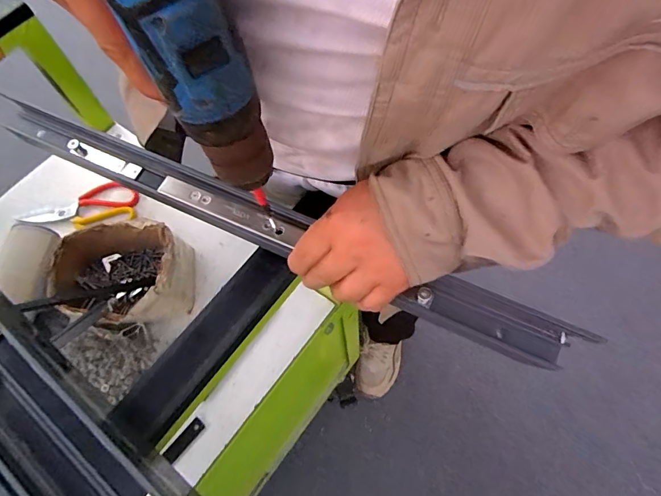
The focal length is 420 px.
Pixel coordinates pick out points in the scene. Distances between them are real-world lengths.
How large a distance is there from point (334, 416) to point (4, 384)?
36.59 inches

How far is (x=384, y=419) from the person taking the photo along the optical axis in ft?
3.782

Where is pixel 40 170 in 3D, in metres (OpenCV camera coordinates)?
(-0.523, -0.139, 0.762)

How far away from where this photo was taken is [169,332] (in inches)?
24.59

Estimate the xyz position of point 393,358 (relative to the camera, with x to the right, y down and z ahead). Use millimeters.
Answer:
(168, 296, 1127)

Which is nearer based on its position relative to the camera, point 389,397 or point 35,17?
point 35,17

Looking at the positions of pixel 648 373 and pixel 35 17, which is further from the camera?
pixel 648 373

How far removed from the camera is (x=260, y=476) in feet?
2.988

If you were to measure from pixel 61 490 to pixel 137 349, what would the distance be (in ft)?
1.013

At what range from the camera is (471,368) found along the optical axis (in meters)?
1.200

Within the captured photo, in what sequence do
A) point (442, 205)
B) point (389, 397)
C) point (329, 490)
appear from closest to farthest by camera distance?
point (442, 205)
point (329, 490)
point (389, 397)

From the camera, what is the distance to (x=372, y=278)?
30.3cm

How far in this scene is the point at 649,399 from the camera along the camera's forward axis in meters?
1.181

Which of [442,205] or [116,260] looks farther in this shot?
[116,260]

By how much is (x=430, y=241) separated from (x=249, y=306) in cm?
17.2

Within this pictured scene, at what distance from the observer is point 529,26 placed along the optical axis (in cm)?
15.2

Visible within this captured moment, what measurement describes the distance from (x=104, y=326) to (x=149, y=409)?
1.049ft

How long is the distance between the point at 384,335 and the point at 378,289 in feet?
2.817

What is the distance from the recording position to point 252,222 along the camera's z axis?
0.368 meters

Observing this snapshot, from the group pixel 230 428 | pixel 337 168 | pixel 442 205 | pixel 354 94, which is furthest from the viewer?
pixel 230 428

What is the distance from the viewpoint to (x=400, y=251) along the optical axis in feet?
0.958

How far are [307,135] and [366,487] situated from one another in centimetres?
105.3

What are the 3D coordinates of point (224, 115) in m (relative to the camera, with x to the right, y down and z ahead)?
(-0.055, -0.069, 0.220)
